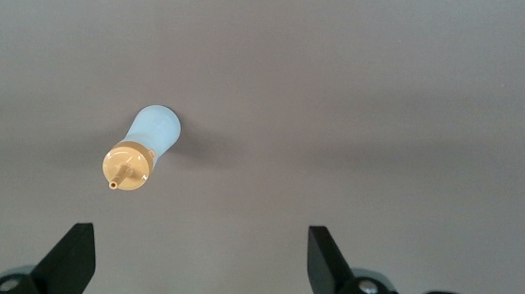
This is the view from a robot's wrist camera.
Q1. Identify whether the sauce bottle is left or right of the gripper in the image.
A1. left

